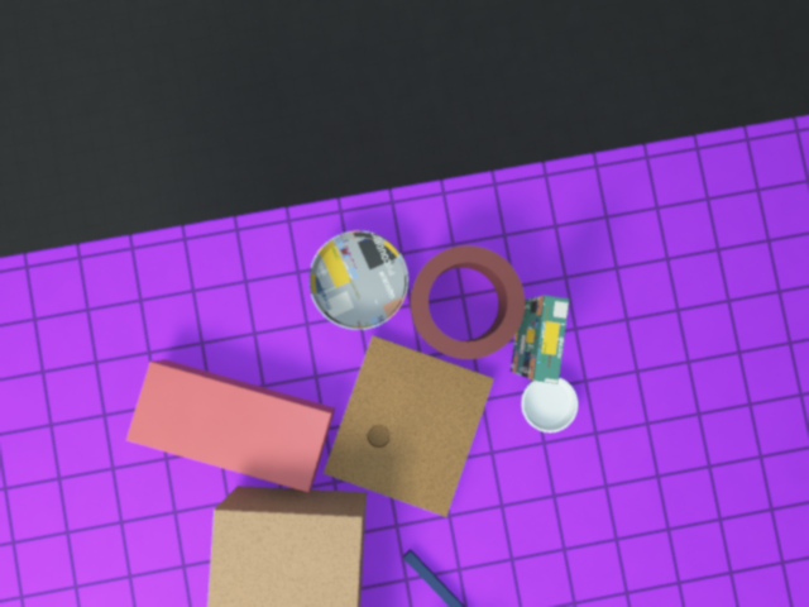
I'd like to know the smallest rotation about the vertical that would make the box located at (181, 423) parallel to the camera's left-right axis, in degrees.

16°

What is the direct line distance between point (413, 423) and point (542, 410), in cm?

13 centimeters

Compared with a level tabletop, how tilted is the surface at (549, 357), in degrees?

0°

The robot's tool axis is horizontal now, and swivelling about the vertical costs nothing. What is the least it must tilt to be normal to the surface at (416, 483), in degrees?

90°

